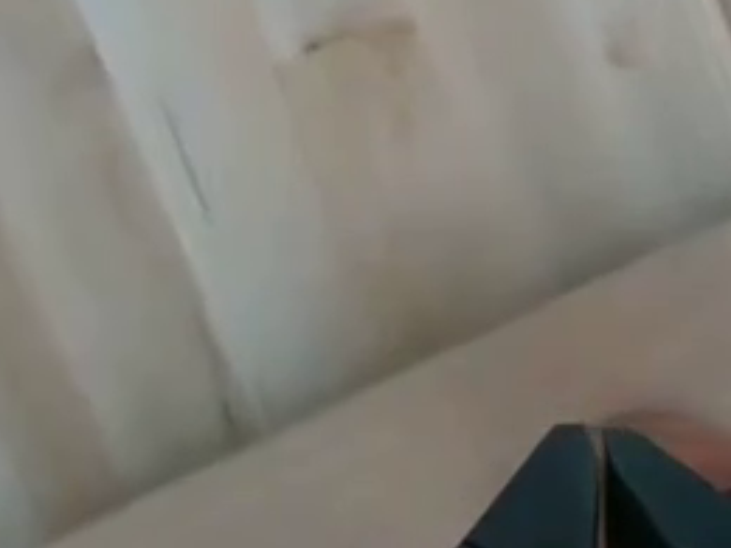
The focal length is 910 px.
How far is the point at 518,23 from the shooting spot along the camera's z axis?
0.898 feet

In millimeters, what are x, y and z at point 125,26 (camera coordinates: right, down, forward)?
(-68, -72, 286)

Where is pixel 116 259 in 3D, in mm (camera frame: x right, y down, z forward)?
(-72, -4, 288)

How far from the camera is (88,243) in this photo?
289 millimetres

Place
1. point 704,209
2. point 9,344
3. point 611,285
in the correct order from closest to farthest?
point 611,285, point 704,209, point 9,344

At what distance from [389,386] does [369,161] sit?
0.076 m

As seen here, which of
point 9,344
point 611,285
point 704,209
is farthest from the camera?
point 9,344

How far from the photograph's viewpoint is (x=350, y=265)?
0.281 meters

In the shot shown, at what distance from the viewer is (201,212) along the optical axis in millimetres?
285

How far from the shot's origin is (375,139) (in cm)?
27.9

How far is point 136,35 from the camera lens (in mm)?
286

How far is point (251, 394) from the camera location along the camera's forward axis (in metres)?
0.286

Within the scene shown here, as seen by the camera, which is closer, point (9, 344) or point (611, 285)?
point (611, 285)

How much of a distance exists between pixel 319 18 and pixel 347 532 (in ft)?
0.486

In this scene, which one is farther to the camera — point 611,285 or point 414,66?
point 414,66

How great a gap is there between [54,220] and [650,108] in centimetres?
18.0

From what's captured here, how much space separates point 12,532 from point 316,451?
113mm

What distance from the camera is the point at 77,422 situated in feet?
0.955

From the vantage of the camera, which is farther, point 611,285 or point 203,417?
point 203,417

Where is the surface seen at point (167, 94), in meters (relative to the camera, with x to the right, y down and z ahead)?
(-0.056, -0.052, 0.285)

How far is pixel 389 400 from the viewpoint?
0.236 meters

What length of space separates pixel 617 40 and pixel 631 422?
0.117 meters
